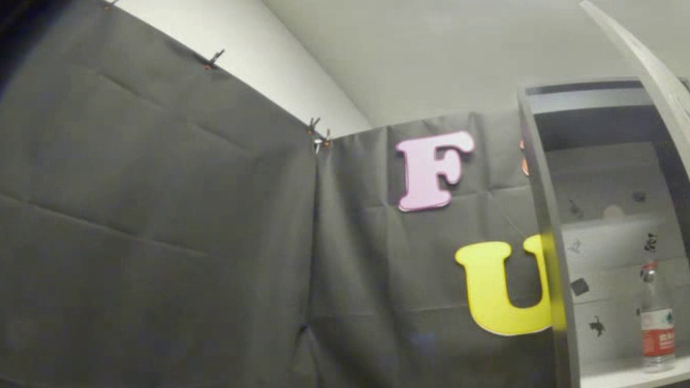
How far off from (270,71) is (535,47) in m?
1.838

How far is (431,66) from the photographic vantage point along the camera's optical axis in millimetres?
2436

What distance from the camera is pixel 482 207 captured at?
39.02 inches

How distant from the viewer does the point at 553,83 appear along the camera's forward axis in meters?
0.573

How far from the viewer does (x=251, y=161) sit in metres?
1.125

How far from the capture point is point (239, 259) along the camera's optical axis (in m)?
0.946

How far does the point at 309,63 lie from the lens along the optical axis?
7.726 ft

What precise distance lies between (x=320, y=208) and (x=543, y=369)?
39.43 inches

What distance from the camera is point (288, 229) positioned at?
117.1 centimetres

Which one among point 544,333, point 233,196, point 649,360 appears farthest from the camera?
point 233,196

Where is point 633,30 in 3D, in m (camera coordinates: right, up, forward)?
(1.687, 1.417, 1.314)

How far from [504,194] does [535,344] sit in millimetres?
550

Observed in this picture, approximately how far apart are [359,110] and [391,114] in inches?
12.48

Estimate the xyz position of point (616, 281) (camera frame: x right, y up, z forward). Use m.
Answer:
(0.628, -0.215, 0.554)

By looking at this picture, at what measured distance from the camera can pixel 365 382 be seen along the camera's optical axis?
0.881 m

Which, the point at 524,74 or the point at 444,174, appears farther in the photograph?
the point at 524,74

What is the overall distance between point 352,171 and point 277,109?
439 millimetres

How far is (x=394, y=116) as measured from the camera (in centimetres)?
316.4

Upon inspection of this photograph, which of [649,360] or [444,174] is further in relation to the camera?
[444,174]

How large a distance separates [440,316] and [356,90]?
2.480 m

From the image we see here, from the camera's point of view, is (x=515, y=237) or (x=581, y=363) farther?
(x=515, y=237)

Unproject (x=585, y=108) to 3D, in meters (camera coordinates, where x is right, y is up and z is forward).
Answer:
(0.465, 0.228, 0.530)

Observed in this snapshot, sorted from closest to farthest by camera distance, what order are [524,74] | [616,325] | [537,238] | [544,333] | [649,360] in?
[649,360] < [616,325] < [544,333] < [537,238] < [524,74]
